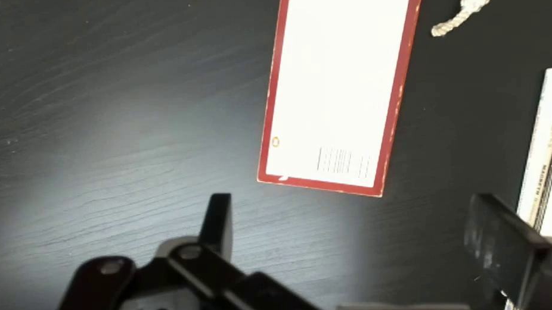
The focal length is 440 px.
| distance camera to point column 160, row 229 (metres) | 0.401 |
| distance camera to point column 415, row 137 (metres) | 0.371 |
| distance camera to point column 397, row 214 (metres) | 0.383 |
